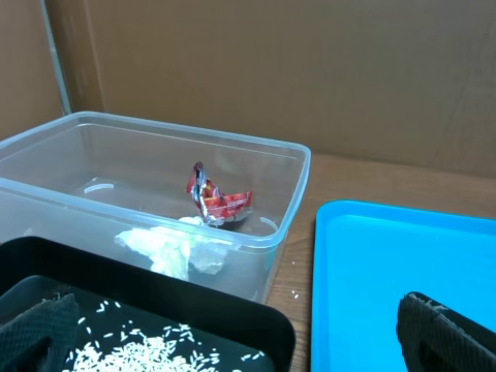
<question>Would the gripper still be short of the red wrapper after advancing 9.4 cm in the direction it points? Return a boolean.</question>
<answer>True</answer>
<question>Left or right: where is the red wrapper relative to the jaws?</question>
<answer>left</answer>
